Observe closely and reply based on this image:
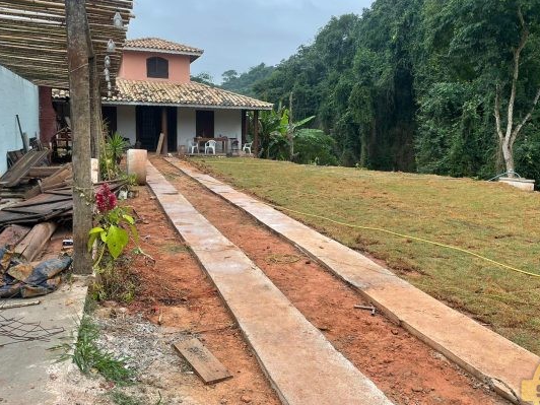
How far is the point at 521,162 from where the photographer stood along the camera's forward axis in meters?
17.1

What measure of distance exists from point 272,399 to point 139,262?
9.44 feet

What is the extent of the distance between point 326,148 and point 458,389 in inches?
1004

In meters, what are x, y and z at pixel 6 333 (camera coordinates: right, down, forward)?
(-1.75, 0.87, 3.27)

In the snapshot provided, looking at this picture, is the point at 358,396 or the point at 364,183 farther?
the point at 364,183

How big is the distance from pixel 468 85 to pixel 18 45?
16626 millimetres

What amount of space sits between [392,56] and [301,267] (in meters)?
26.4

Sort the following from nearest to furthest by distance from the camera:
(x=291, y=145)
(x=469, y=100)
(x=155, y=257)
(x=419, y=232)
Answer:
1. (x=155, y=257)
2. (x=419, y=232)
3. (x=469, y=100)
4. (x=291, y=145)

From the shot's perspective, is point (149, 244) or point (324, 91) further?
point (324, 91)

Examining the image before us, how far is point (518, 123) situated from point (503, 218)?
421 inches

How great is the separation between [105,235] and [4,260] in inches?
48.6

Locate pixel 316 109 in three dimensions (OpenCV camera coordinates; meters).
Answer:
(3.85, -7.77, 39.15)

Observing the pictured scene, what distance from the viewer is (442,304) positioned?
410 cm

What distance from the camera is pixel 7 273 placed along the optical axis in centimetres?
425

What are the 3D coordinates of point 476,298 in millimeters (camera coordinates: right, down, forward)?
(1860, 868, 4209)

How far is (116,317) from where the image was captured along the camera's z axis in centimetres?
381

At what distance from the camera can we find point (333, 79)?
36.1 meters

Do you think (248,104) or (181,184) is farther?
(248,104)

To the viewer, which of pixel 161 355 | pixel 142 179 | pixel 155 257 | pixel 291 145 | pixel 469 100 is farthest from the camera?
pixel 291 145

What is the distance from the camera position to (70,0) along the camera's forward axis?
432 centimetres

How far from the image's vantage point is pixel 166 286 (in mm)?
4600

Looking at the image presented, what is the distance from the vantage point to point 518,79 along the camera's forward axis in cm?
1545

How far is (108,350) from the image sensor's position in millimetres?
3226
